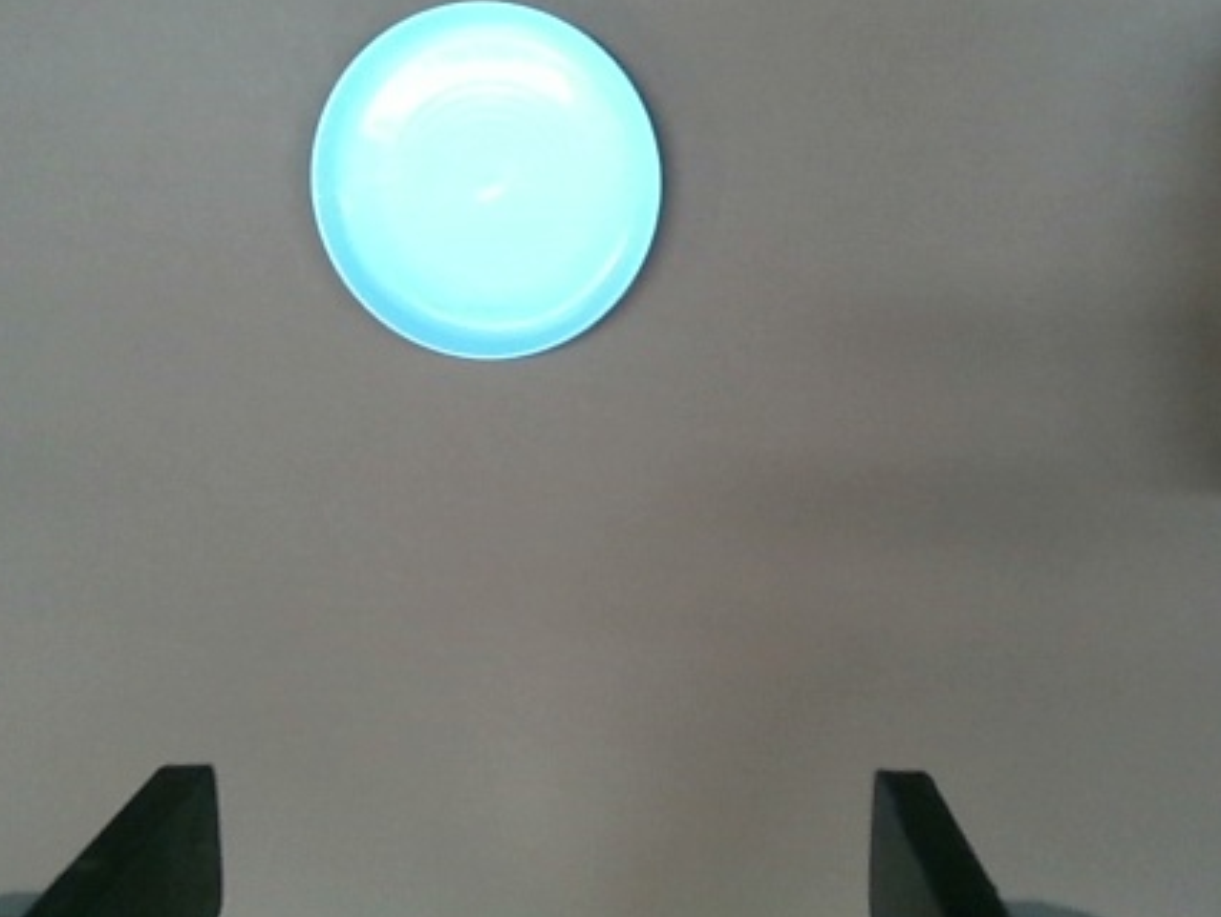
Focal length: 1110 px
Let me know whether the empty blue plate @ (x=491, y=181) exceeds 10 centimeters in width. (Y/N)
Y.
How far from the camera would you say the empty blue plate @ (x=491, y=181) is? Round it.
~59 centimeters.
